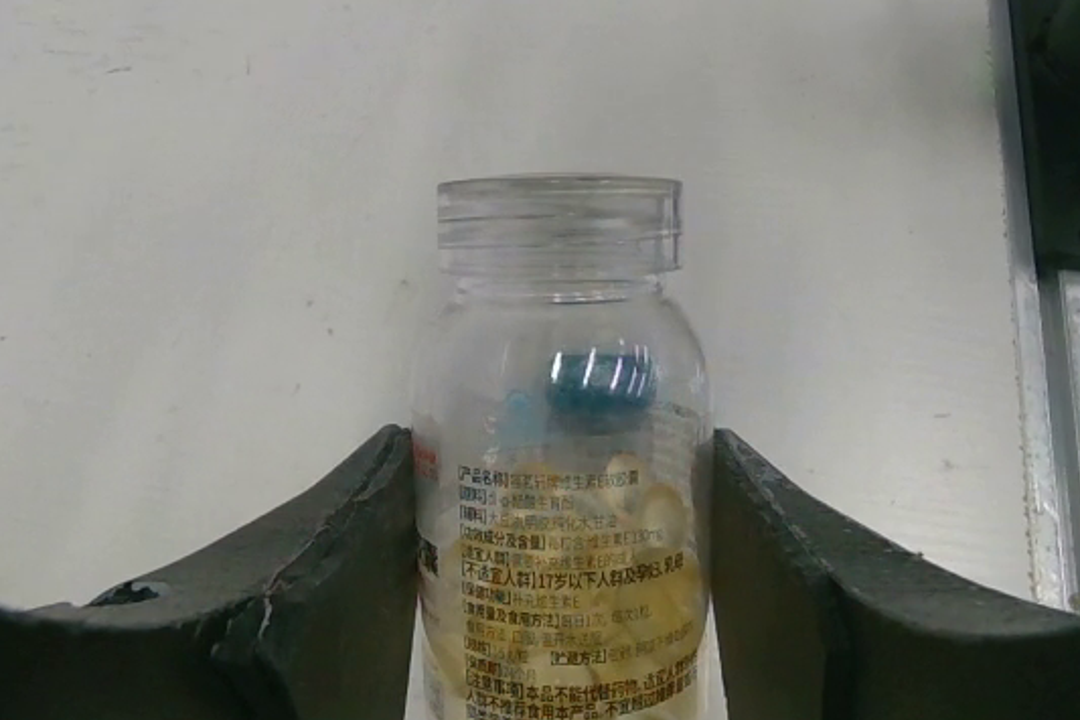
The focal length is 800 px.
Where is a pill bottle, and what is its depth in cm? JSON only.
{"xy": [560, 374], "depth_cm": 11.5}
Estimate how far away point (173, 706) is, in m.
0.056
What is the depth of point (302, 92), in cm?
37.5
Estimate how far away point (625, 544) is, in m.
0.116
